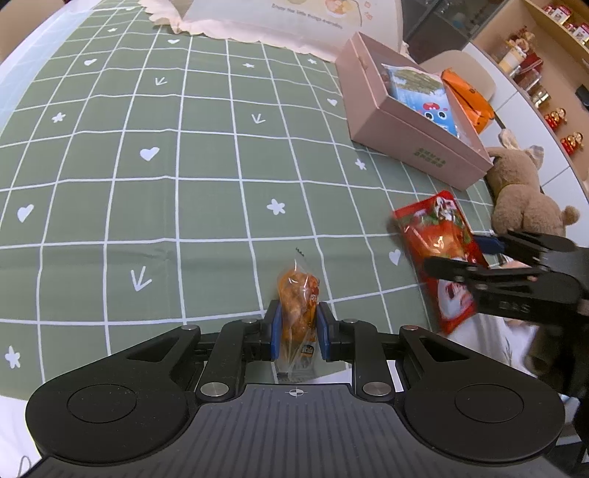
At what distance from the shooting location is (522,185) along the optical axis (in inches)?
12.77

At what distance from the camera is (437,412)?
0.159 ft

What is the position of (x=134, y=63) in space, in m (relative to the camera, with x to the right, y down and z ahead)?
(-0.174, -0.197, 0.214)

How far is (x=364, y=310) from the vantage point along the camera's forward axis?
197 mm

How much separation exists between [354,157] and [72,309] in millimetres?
274

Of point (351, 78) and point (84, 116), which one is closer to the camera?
point (84, 116)

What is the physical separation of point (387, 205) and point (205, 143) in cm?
17.5

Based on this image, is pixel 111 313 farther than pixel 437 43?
No

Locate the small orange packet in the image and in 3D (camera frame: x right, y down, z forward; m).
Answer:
(297, 305), at (0.001, 0.034, 0.146)

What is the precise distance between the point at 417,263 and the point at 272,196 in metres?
0.14

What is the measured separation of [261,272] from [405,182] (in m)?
0.20

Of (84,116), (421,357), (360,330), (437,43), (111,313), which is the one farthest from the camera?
(437,43)

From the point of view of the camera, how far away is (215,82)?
24.1 cm

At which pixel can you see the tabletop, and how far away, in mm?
(184, 184), 183 mm

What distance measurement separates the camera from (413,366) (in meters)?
0.07

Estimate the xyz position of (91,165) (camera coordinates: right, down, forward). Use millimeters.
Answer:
(-150, -58, 157)

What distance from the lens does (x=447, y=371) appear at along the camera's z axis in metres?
0.06

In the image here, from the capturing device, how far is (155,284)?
148 mm

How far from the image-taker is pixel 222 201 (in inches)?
7.46
